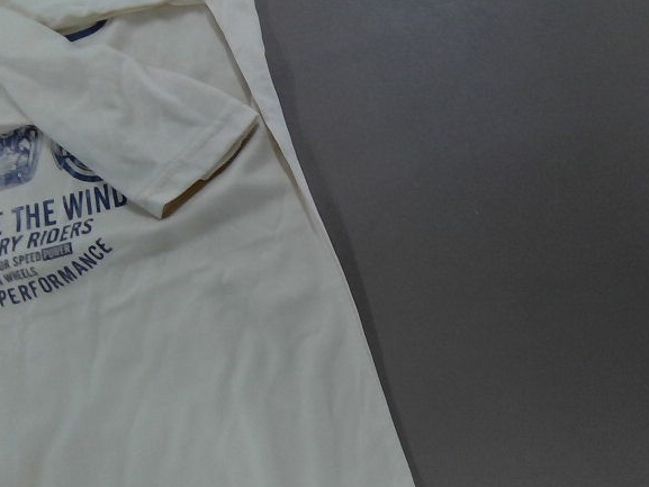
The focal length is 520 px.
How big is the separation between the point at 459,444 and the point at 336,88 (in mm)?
210

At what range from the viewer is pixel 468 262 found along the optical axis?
28.4 cm

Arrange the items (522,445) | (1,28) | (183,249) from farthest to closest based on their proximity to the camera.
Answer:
(1,28), (183,249), (522,445)

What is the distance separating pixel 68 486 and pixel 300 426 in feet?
0.456

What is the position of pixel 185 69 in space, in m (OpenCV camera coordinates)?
(-0.085, -0.106, 0.318)

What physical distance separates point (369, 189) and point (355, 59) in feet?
0.258

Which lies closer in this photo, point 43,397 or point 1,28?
point 43,397

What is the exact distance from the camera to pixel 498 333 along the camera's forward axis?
278 mm

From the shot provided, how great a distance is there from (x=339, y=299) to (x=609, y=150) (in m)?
0.168

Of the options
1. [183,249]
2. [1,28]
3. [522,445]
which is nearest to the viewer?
[522,445]

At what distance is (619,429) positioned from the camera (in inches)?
10.43

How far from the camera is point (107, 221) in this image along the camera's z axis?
0.308 meters

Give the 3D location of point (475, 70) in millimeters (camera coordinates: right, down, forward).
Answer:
(86, -99, 297)

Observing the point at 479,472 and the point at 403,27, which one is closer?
the point at 479,472

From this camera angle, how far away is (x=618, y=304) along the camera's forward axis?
27.3cm

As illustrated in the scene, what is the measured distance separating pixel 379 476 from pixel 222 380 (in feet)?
0.328

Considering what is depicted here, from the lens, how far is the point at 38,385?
304mm

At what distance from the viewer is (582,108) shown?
287mm

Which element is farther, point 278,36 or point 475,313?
point 278,36

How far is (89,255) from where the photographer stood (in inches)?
12.06

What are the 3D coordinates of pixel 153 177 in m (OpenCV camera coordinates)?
(-0.099, -0.039, 0.302)

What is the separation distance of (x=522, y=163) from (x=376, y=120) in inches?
3.33

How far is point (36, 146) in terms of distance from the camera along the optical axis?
0.324 m
